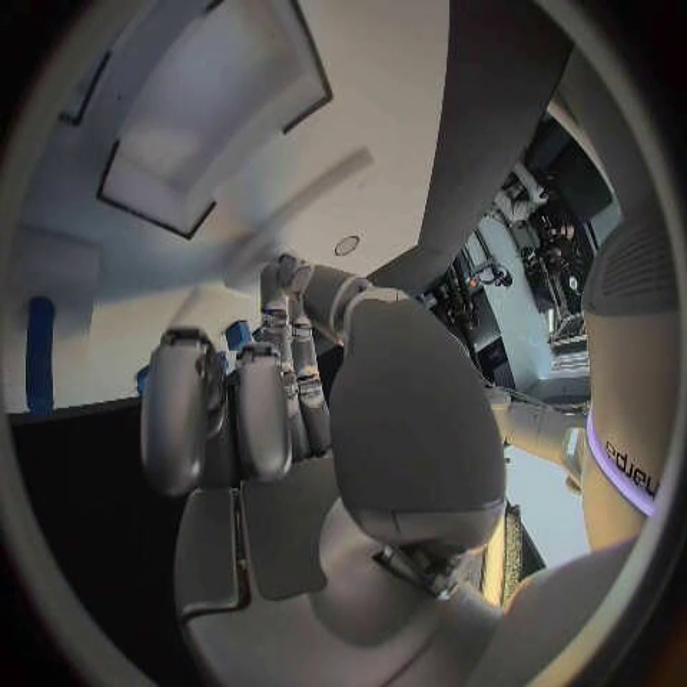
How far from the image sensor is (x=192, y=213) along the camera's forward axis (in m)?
0.05

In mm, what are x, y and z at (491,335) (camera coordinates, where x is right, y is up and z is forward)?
(1261, 48, 1286)

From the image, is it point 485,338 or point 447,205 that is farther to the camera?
point 485,338

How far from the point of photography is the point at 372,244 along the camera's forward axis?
0.576 feet

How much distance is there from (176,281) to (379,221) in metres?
0.15

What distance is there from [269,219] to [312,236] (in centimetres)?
3.6

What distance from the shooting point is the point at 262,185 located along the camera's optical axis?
7.4cm

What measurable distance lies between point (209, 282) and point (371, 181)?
11.7 centimetres

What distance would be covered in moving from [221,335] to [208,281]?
0.08 m

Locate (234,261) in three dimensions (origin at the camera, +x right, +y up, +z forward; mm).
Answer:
(-65, 41, 105)

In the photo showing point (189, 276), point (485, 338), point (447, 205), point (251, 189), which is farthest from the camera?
point (485, 338)

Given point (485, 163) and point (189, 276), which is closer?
point (189, 276)

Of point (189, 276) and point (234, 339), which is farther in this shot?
point (234, 339)

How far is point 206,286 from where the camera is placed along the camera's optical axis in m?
0.11

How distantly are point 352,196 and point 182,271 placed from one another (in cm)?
11.0

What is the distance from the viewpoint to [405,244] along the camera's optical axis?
21.1 centimetres

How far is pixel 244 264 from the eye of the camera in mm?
112

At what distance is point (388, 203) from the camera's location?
0.433 ft

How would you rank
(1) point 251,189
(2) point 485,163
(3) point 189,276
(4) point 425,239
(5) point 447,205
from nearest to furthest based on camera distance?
1. (1) point 251,189
2. (3) point 189,276
3. (2) point 485,163
4. (5) point 447,205
5. (4) point 425,239

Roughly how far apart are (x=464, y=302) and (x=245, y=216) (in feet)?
2.07

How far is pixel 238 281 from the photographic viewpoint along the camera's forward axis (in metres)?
0.12

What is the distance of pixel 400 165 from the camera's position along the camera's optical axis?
10.0 centimetres

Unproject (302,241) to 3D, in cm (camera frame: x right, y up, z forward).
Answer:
(-2.4, 5.5, 12.2)
